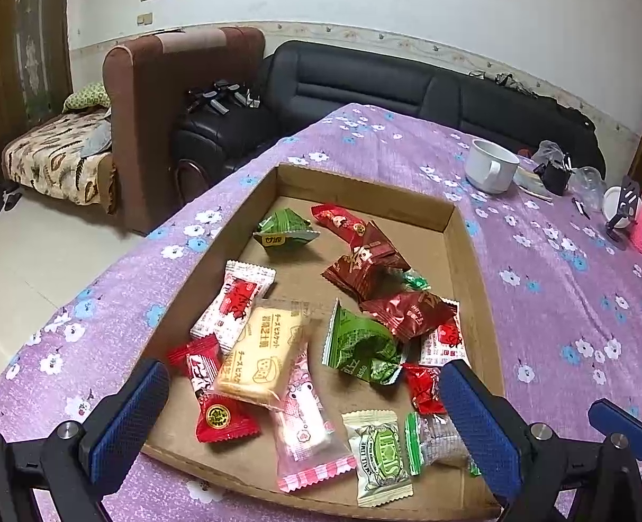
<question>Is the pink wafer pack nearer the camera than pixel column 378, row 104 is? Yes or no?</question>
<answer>yes</answer>
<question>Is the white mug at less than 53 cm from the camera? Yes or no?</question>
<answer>yes</answer>
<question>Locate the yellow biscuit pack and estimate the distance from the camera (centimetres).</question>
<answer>column 259, row 356, 17.5 cm</answer>
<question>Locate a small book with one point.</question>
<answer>I don't see any small book in this image.</answer>
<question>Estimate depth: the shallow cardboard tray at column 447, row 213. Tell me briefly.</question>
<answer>Approximately 33.5 cm.</answer>
